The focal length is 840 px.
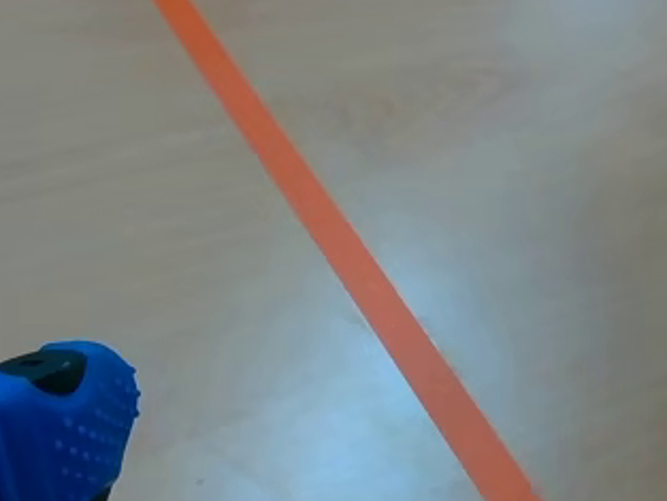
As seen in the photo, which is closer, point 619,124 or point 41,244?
point 41,244

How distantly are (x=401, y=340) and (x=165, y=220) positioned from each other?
0.395ft

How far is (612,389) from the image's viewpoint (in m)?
0.341

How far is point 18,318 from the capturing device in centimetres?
34.5

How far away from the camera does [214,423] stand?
1.045 ft

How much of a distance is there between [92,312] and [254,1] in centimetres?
23.5

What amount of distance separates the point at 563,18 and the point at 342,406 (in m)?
0.316

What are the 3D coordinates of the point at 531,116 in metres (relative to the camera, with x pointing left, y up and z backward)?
(-0.108, 0.072, -0.457)

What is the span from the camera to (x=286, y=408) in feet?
1.066

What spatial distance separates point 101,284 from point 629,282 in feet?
0.773

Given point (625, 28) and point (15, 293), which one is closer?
point (15, 293)

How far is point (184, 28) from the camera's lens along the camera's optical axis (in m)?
0.482

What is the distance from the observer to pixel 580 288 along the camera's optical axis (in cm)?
37.8

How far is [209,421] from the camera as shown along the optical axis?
31.9cm

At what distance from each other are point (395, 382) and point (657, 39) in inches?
12.36

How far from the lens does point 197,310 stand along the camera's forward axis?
354mm

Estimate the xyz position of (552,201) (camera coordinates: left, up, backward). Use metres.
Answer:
(-0.109, 0.024, -0.414)

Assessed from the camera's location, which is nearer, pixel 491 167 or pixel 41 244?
pixel 41 244

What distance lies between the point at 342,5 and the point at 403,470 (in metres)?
0.302

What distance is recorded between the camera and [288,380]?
33.3 cm

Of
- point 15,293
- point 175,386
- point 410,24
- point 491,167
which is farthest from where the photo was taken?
point 410,24

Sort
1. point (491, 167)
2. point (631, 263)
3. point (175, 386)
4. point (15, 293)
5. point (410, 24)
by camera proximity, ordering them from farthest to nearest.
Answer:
point (410, 24), point (491, 167), point (631, 263), point (15, 293), point (175, 386)

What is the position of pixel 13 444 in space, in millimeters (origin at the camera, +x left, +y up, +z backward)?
(33, -20, -88)
